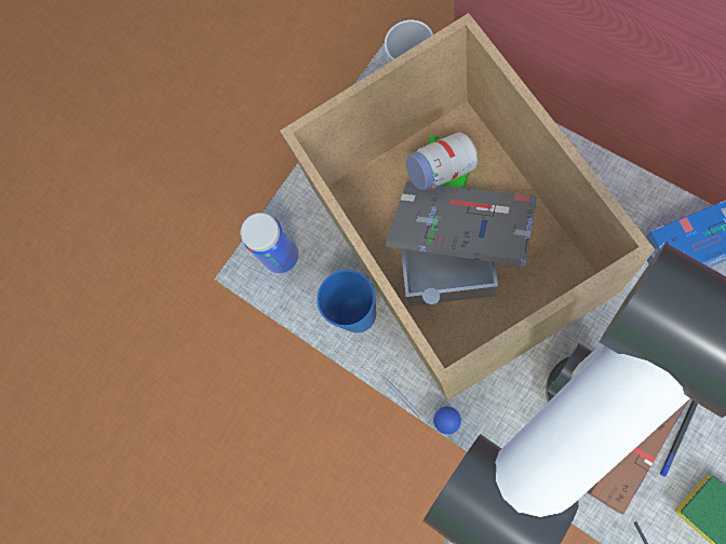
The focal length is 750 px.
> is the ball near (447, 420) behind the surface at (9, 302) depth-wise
Nope.
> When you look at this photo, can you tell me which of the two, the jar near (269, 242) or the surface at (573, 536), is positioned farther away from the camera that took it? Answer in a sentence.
The farther one is the surface at (573, 536).
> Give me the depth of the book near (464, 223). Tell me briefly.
Maybe 107.3 cm.
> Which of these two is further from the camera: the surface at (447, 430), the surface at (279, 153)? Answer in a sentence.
The surface at (279, 153) is farther.
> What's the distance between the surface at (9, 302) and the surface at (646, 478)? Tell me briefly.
190.0 cm
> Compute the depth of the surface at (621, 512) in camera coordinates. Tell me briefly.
99.4 cm from the camera.
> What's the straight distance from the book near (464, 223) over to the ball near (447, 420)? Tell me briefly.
Somewhere around 27.9 cm.
